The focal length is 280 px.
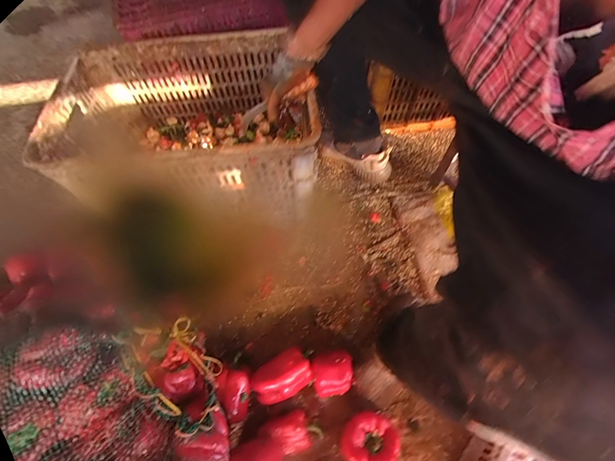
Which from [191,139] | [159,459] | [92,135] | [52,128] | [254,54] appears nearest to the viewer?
[159,459]

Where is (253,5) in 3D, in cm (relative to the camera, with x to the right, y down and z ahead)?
(-15.0, -62.4, 78.0)

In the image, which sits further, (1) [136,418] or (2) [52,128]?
(2) [52,128]

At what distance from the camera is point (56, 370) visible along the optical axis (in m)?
0.383

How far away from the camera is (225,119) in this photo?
824mm

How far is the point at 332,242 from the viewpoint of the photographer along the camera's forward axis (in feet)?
2.438

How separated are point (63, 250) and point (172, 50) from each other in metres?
0.551

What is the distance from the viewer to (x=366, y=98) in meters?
0.660

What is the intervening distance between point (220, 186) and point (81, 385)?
0.387 metres

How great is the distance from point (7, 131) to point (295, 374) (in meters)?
1.152

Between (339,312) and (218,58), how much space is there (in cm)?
70.0

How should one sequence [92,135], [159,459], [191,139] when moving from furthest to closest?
[191,139], [92,135], [159,459]

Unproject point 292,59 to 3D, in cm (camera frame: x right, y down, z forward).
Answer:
(-2.5, -28.9, 47.4)

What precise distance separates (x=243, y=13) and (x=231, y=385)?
925 mm

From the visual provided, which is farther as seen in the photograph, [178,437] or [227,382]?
[227,382]

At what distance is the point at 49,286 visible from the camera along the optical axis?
2.140 ft

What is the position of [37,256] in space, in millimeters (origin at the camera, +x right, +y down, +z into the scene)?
(-635, 61, 660)

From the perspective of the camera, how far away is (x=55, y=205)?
0.854 metres

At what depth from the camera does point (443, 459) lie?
53.6cm

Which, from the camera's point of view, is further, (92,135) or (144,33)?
(144,33)

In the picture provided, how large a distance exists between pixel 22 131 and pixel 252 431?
111.0 centimetres

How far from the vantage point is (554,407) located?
144 mm

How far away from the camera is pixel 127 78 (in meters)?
0.726
